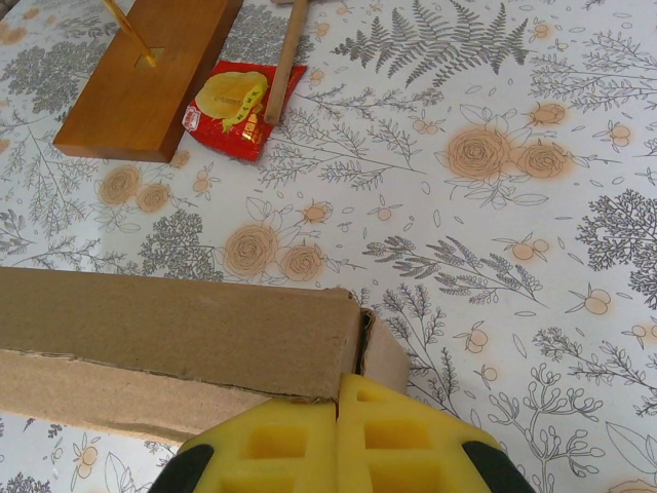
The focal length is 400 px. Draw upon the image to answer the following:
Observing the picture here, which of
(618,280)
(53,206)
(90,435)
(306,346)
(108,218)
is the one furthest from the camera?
(53,206)

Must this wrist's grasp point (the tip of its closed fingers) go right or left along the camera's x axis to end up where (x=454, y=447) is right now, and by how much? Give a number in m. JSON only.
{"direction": "right", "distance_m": 0.018}

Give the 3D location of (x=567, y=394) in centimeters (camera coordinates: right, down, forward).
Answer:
(12.3, 7.7, 20.6)

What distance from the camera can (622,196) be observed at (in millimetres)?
241

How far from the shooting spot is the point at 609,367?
0.679 ft

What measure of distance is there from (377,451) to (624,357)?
0.208m

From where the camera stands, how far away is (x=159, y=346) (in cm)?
10.2

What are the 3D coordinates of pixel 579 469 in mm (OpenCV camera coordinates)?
(121, 109, 193)

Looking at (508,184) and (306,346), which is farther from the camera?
(508,184)

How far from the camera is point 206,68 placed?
0.368 metres

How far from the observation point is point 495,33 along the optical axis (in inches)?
12.46

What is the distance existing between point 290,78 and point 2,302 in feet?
0.895

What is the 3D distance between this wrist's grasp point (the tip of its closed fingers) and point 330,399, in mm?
17

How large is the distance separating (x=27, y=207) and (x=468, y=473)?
0.429m

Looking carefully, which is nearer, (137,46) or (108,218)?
(108,218)

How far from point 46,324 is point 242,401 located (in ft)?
0.234

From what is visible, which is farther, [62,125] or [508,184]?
[62,125]

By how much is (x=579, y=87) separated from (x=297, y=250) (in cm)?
22.9

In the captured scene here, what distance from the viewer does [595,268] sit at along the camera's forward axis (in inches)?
8.98

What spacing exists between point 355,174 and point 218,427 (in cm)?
24.1

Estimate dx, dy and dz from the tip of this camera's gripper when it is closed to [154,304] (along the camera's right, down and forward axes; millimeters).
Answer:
(-53, -19, 23)

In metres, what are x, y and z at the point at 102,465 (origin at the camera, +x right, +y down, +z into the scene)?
(-0.143, 0.137, 0.247)

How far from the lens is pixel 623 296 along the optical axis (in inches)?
8.62

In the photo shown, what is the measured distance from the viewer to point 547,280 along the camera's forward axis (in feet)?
0.760

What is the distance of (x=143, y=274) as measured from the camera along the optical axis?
11.82 inches

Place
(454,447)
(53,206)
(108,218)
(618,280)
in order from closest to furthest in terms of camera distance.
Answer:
1. (454,447)
2. (618,280)
3. (108,218)
4. (53,206)

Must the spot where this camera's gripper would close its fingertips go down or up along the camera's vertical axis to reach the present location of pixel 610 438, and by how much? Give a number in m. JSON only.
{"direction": "down", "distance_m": 0.059}
